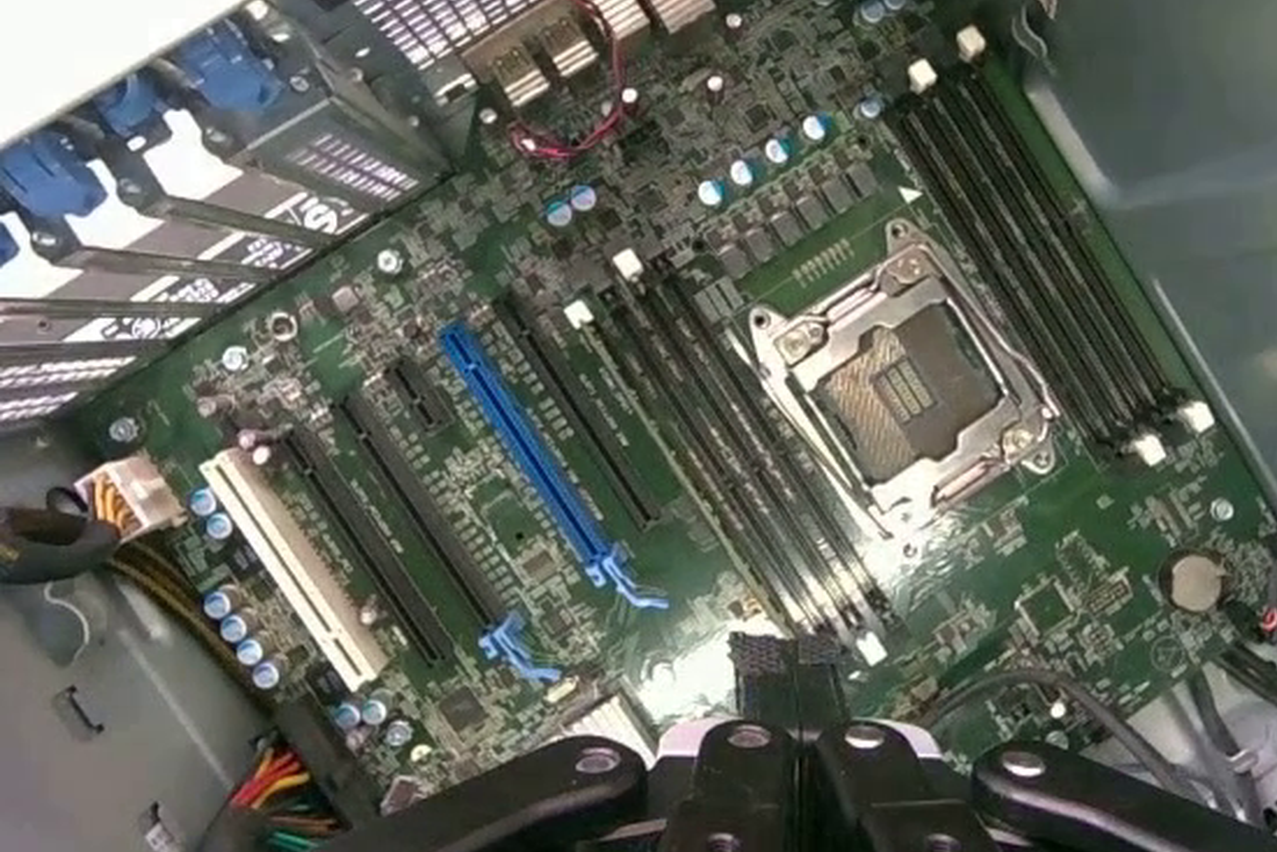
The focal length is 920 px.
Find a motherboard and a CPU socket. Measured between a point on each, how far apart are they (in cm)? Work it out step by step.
Motherboard: at (802, 360), depth: about 30.6 cm
CPU socket: at (899, 379), depth: about 31.4 cm
Difference in the image plane: about 3.5 cm
Depth difference = 31.4 - 30.6 = 0.8 cm
Total distance = sqrt(difference in the image plane^2 + depth difference^2) = sqrt(3.5^2 + 0.8^2) = 3.6 cm
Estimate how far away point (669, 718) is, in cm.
30.9
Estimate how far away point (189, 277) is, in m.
0.247
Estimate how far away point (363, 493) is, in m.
0.301
